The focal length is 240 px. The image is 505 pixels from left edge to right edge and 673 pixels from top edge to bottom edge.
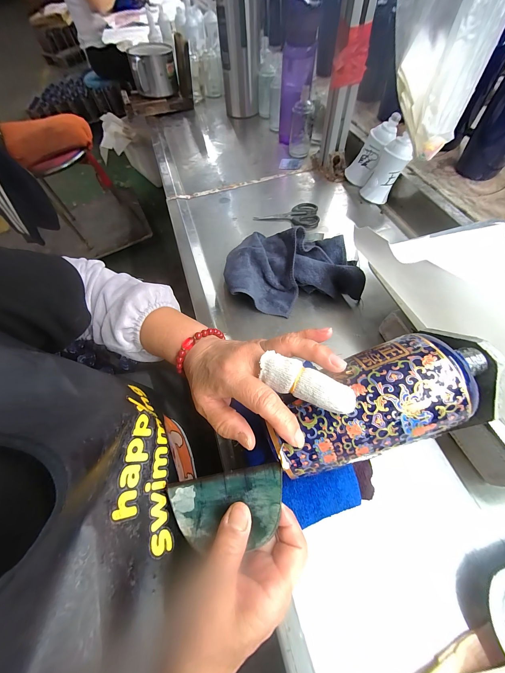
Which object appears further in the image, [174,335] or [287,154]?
[287,154]

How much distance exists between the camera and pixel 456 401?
0.176 m

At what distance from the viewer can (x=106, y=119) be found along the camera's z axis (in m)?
1.745

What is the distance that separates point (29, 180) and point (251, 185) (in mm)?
1126

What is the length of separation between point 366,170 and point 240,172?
11.56 inches

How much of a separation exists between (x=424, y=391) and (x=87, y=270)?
1.204 ft

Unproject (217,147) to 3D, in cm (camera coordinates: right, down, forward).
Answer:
(-9.9, -52.4, 68.7)

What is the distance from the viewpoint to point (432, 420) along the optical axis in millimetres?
179

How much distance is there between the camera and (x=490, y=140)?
46.9 cm

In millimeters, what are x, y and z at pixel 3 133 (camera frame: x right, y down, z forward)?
(-1189, -964, 1164)

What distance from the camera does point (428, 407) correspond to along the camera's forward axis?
17.7 centimetres

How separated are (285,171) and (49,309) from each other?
606 mm

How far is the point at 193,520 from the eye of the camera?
0.628ft

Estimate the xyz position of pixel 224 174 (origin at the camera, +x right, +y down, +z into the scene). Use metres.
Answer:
(-0.070, -0.405, 0.616)

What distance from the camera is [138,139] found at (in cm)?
157.2

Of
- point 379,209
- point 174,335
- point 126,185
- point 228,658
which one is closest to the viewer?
point 228,658

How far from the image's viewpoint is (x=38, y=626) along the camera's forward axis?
0.379 feet

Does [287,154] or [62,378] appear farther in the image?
[287,154]

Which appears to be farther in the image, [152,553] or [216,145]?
[216,145]

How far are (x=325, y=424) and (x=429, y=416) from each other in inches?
2.95

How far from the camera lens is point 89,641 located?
0.401ft

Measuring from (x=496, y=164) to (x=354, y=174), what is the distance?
25.8 cm

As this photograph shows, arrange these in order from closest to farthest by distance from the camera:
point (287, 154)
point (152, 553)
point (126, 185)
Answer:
point (152, 553) → point (287, 154) → point (126, 185)
